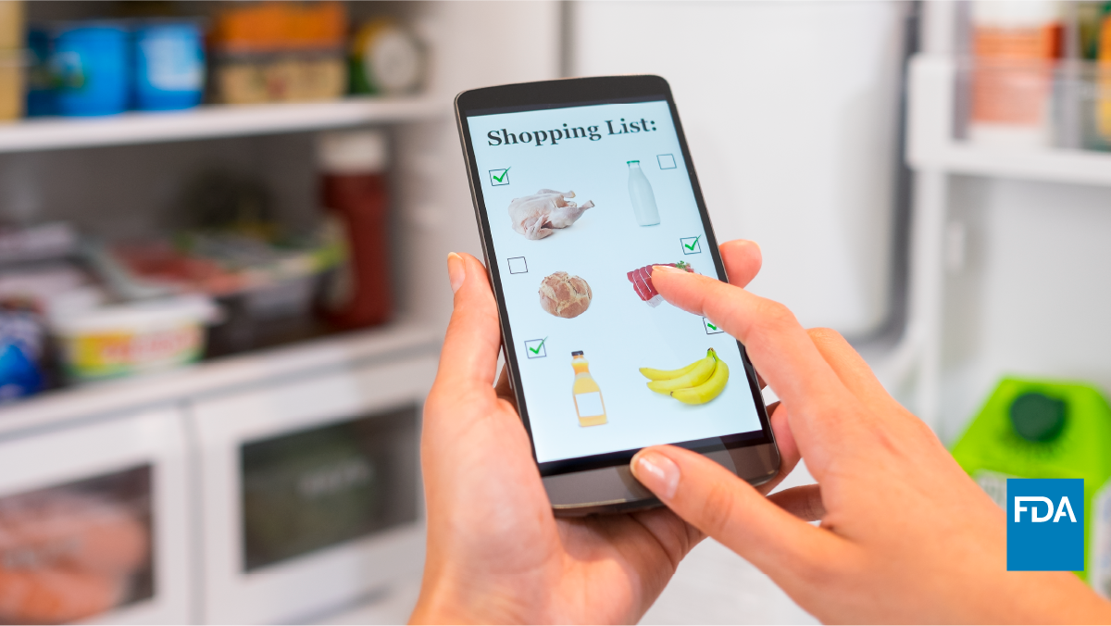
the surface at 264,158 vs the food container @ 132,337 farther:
the surface at 264,158
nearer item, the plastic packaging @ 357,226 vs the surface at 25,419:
the surface at 25,419
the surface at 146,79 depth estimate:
101.7 centimetres
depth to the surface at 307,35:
110.8 centimetres
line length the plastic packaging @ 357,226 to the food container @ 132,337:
24.6 centimetres
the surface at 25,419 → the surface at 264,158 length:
43.1 centimetres
